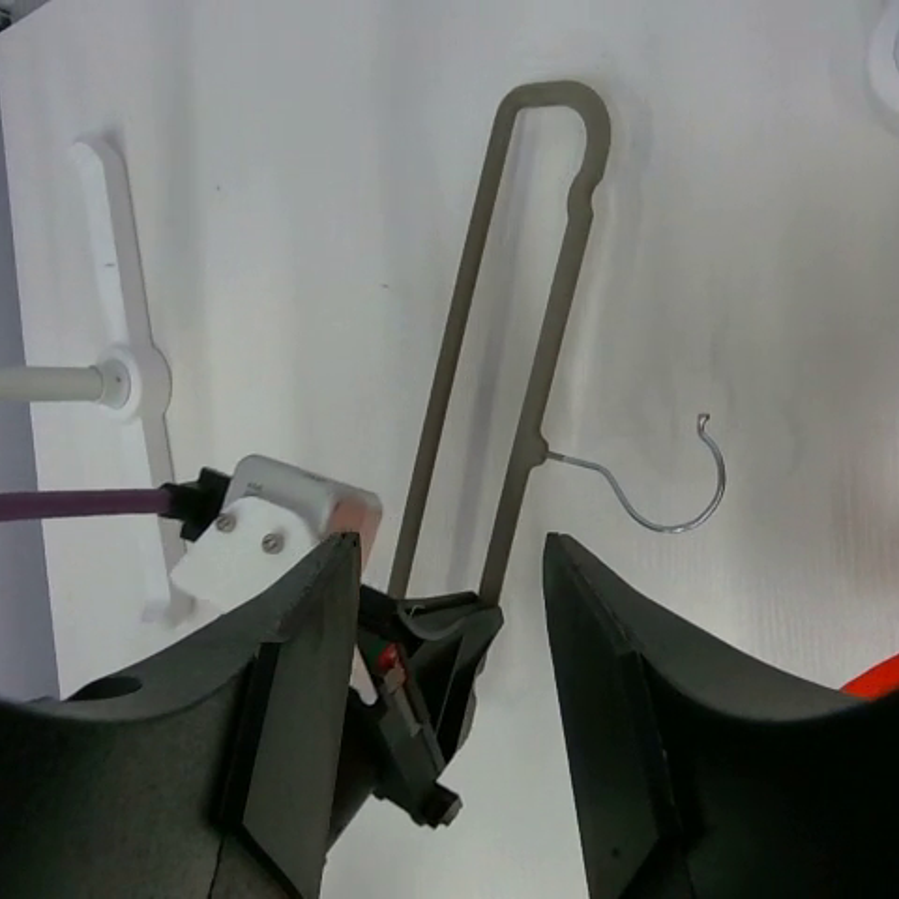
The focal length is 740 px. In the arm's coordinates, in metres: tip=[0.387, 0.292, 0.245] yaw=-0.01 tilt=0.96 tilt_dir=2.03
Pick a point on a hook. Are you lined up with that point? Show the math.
Hook: pixel (701, 426)
Spot straight below the gripper: (722, 476)
Offset right in the image ≈ -0.009 m
Offset up in the image ≈ 0.024 m
Image right, in the arm's axes = (cos(yaw), sin(yaw)) = (cos(-0.01), sin(-0.01)) = (1.000, -0.010)
Image up, in the arm's axes = (-sin(yaw), cos(yaw)) = (0.010, 1.000)
Move = offset right × image right + offset up × image up = -0.009 × (1.000, -0.010) + 0.024 × (0.010, 1.000) = (-0.009, 0.024) m
Target = tip + move = (0.387, 0.292) + (-0.009, 0.024) = (0.378, 0.316) m
Distance to move = √((-0.009)² + 0.024²) = 0.026 m
Lined up (within 0.02 m)? 0.026 ≥ 0.02, so no
